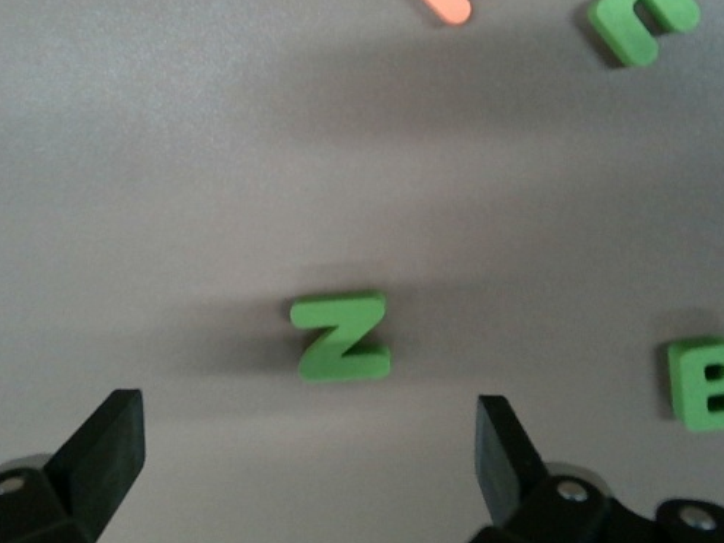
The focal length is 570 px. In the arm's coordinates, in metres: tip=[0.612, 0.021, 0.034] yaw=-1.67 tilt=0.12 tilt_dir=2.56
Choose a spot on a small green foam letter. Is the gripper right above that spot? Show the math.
Small green foam letter: at (715, 397)
Going straight down, the gripper lands at: (320, 373)
Gap right in the image ≈ 0.137 m
Gap up in the image ≈ -0.013 m
Image right, in the arm's axes = (cos(yaw), sin(yaw)) = (cos(-1.67), sin(-1.67)) = (-0.099, -0.995)
Image up, in the arm's axes = (-sin(yaw), cos(yaw)) = (0.995, -0.099)
Move = gap right × image right + gap up × image up = 0.137 × (-0.099, -0.995) + (-0.013) × (0.995, -0.099) = (-0.026, -0.135) m
Goal = tip + move = (0.612, 0.021) + (-0.026, -0.135) = (0.586, -0.114) m
Length of the move = √((-0.026)² + (-0.135)²) = 0.137 m
Lined up (within 0.02 m)? 0.137 ≥ 0.02, so no
